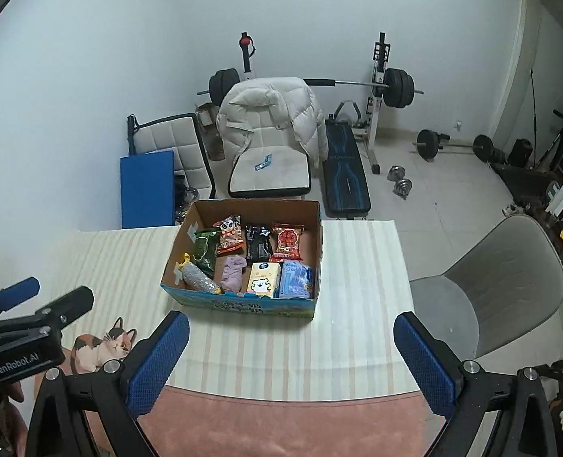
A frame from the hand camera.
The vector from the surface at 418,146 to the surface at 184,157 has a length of 78.7 inches.
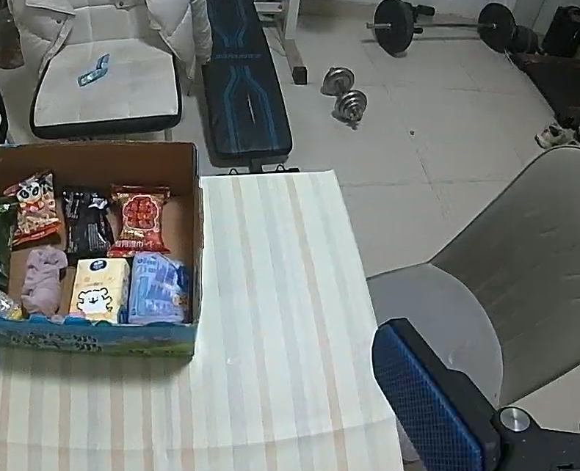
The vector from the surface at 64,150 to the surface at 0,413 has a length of 14.2 inches.
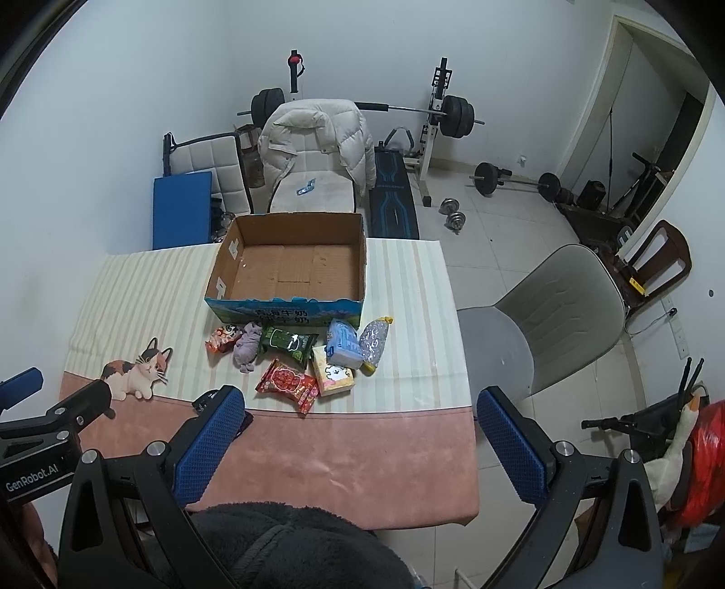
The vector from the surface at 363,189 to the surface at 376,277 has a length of 40.3 inches.
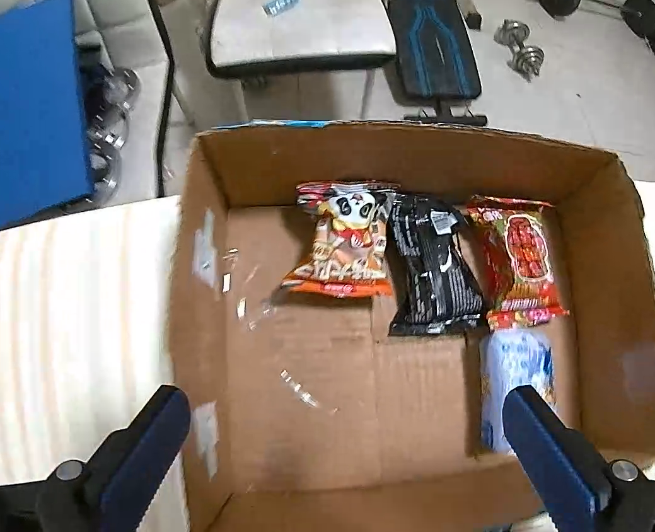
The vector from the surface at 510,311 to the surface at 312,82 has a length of 46.0 inches.
